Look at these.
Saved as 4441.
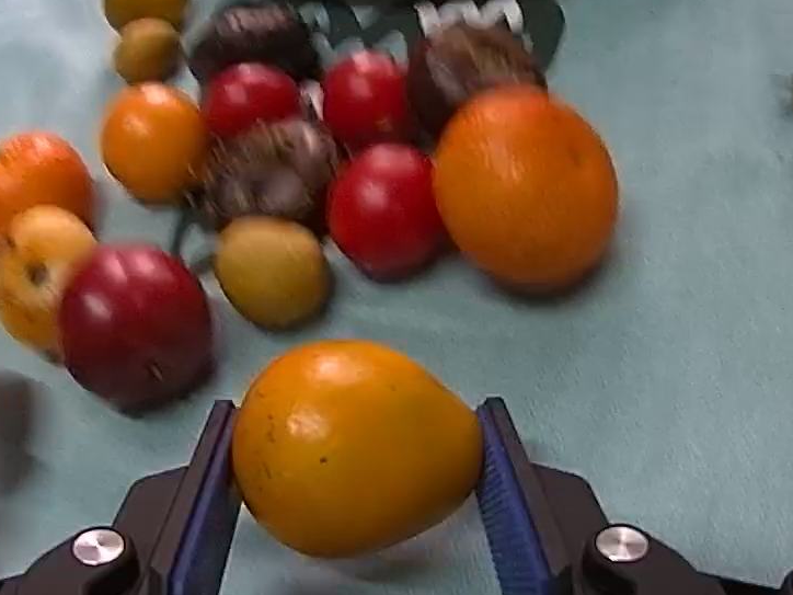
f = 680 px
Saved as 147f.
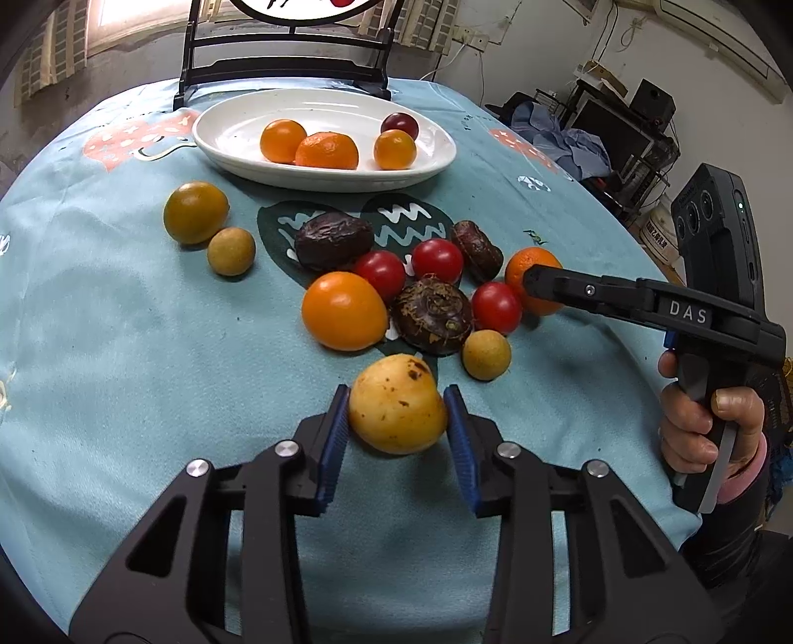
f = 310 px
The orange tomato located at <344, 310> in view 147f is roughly 0.03 m across.
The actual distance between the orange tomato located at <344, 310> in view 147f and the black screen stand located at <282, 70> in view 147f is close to 0.50 m.
